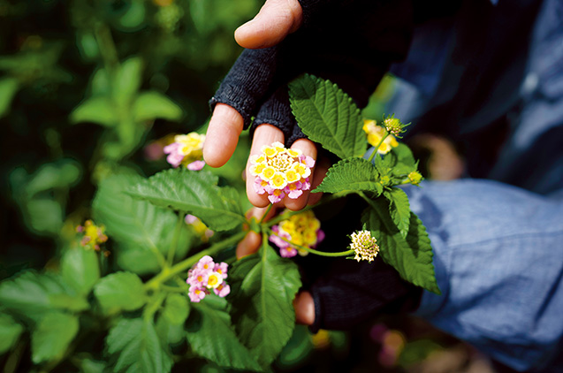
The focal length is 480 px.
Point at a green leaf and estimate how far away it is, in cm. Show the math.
Location: (264, 302)
Edges: (264, 247), (264, 366)
Span in pixels = 366 - 247 = 119 px
True span ≈ 7.4 cm
Depth = focal length × true span / span in pixels = 480 × 7.4 / 119 = 29.8 cm
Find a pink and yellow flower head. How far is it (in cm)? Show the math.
Location: (280, 171)
Edges: (249, 168), (309, 175)
Span in pixels = √((309 - 249)² + (175 - 168)²) = 60 px
True span ≈ 3.4 cm
Depth = focal length × true span / span in pixels = 480 × 3.4 / 60 = 27.2 cm
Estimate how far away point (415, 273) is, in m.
0.28
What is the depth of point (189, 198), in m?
0.30
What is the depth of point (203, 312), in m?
0.32
